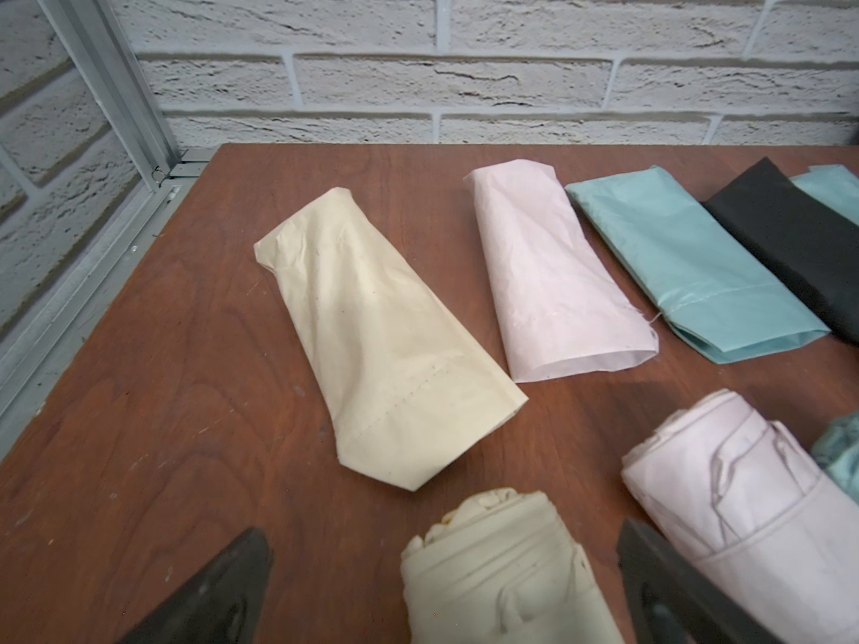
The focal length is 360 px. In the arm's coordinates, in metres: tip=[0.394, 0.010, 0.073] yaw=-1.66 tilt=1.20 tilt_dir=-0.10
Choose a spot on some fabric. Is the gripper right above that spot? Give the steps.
Fabric: at (417, 392)
Going straight down, the gripper lands at: (446, 556)
Gap right in the picture: about -0.013 m
Gap up in the picture: about 0.066 m
Picture right, in the arm's axes = (cos(yaw), sin(yaw)) = (cos(-1.66), sin(-1.66)) = (-0.089, -0.996)
Picture up, in the arm's axes = (-sin(yaw), cos(yaw)) = (0.996, -0.089)
Move = gap right * picture right + gap up * picture up = -0.013 * (-0.089, -0.996) + 0.066 * (0.996, -0.089) = (0.067, 0.007) m
New position = tip + move = (0.394, 0.010) + (0.067, 0.007) = (0.461, 0.017) m
Length of the move = sqrt(0.067^2 + 0.007^2) = 0.067 m
Lined up (within 0.02 m)? 0.067 >= 0.02, so no
